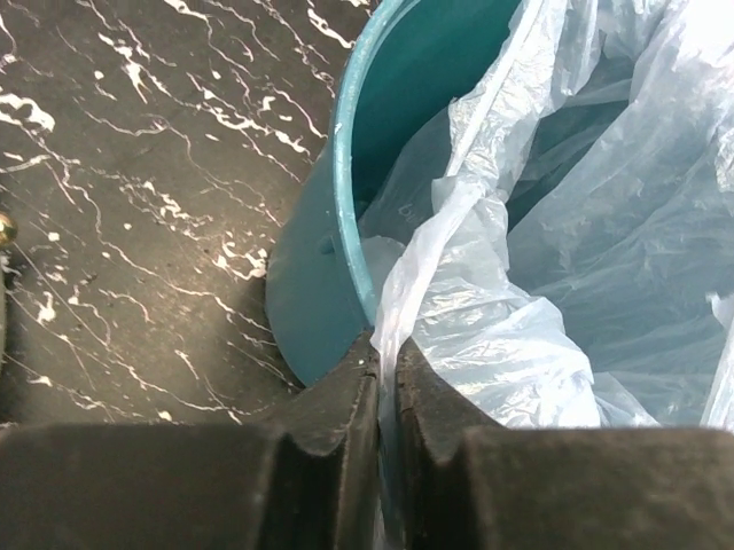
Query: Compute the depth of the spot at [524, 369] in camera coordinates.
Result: 152mm
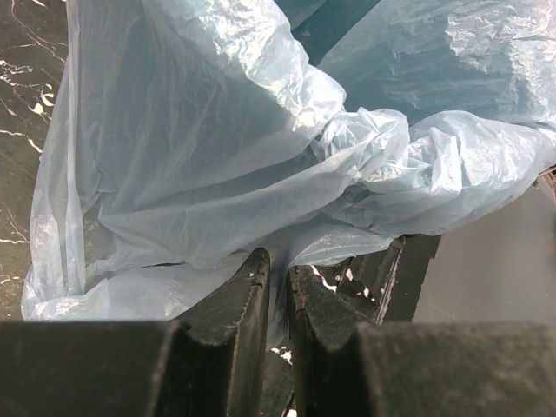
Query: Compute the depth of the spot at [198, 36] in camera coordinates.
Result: 109mm
